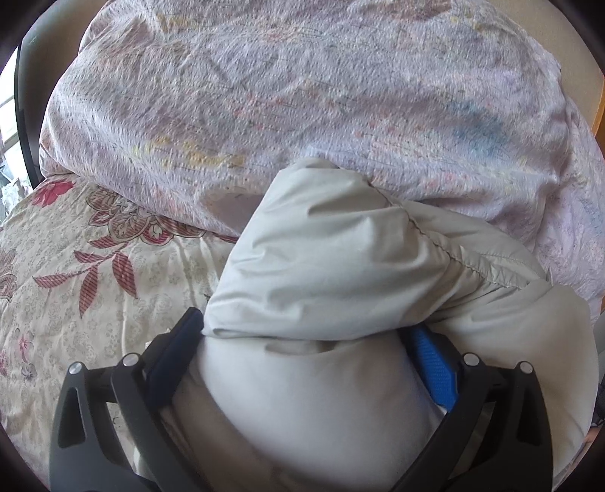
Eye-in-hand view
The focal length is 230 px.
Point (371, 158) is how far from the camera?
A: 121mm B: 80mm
A
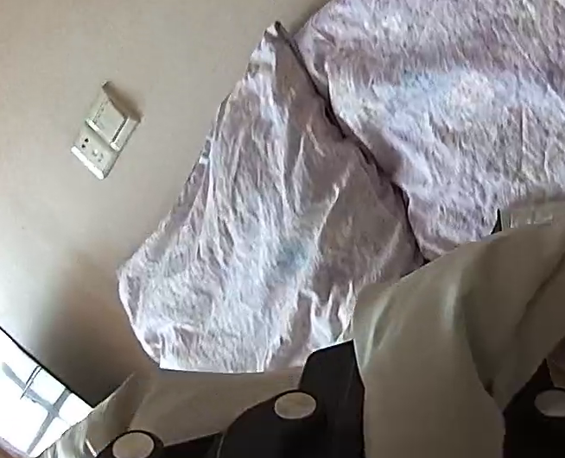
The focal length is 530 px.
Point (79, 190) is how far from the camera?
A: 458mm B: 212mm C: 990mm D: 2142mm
C
